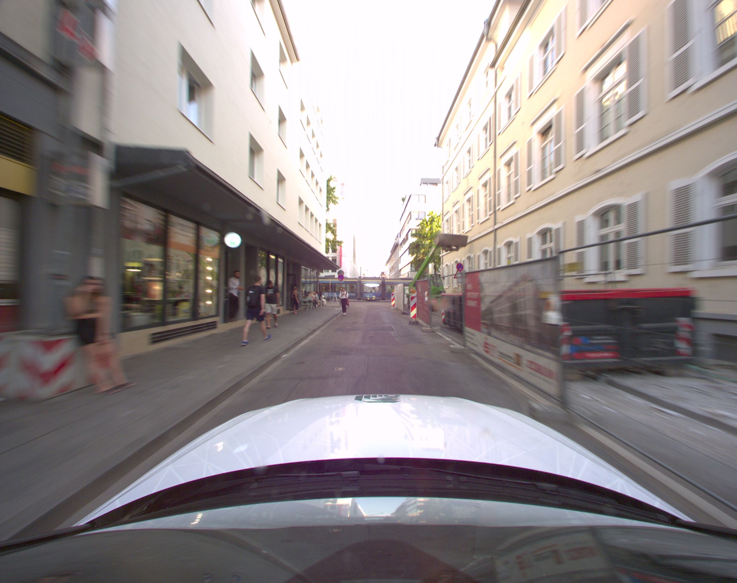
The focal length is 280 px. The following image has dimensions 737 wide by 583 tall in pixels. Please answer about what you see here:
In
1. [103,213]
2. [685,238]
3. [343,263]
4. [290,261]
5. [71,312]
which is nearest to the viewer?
[71,312]

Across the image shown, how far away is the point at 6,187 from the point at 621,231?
1239 cm

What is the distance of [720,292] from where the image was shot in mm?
5396

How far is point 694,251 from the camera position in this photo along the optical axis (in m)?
5.80

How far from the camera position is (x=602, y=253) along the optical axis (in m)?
8.60

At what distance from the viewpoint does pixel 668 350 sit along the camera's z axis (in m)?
4.79

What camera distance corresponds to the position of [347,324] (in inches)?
474

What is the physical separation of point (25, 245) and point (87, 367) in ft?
6.35

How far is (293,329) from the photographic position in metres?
9.96

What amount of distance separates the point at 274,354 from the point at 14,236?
426cm

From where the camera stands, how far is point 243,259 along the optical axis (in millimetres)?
11164

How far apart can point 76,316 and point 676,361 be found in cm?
937

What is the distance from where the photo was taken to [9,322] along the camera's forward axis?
3704 millimetres

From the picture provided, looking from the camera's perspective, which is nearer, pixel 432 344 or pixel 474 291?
pixel 474 291

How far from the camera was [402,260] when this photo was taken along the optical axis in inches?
2516

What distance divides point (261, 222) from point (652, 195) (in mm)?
10845

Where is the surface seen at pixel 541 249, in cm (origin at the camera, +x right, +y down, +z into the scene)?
(689, -165, 1135)

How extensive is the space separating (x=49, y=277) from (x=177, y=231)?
301cm

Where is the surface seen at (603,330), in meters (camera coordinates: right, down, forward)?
(3.94, 0.69, 4.72)

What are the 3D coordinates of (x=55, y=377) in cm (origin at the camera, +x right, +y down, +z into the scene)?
(-406, 111, 352)

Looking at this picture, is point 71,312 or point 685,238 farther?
point 685,238

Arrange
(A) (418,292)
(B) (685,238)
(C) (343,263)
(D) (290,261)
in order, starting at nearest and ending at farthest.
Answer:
1. (B) (685,238)
2. (A) (418,292)
3. (D) (290,261)
4. (C) (343,263)

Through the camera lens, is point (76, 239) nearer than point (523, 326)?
No
